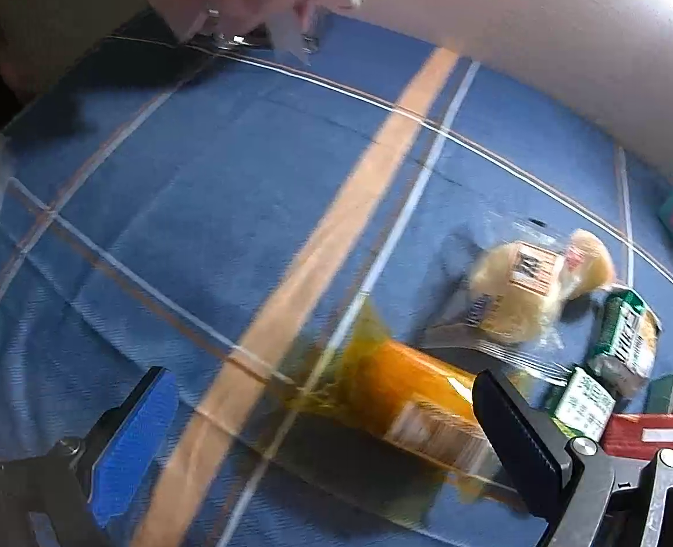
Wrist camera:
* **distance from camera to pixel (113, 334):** 18 cm
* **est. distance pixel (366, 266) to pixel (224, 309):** 9 cm
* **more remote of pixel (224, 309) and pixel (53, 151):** pixel (53, 151)
